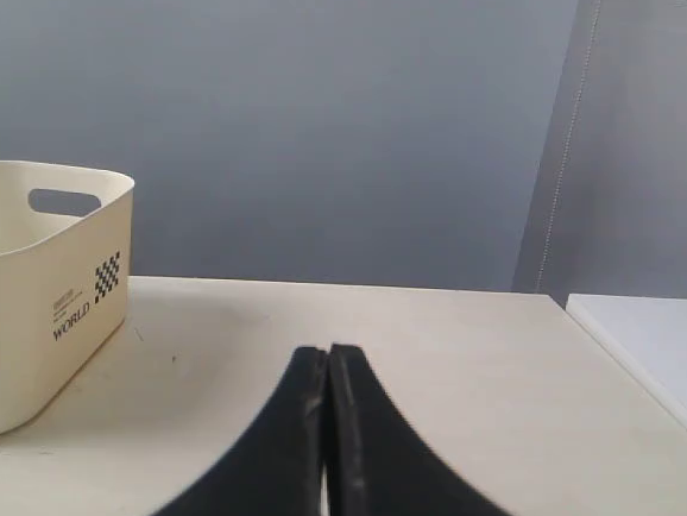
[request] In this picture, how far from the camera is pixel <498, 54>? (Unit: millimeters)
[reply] 953 mm.
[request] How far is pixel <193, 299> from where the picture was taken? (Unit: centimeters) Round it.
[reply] 66 cm.
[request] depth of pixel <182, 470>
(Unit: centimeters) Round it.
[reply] 42 cm.
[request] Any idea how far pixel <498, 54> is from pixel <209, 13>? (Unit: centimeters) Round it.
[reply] 46 cm.
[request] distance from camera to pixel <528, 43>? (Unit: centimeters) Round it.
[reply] 95 cm.
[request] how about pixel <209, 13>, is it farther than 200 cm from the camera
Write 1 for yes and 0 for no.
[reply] 0
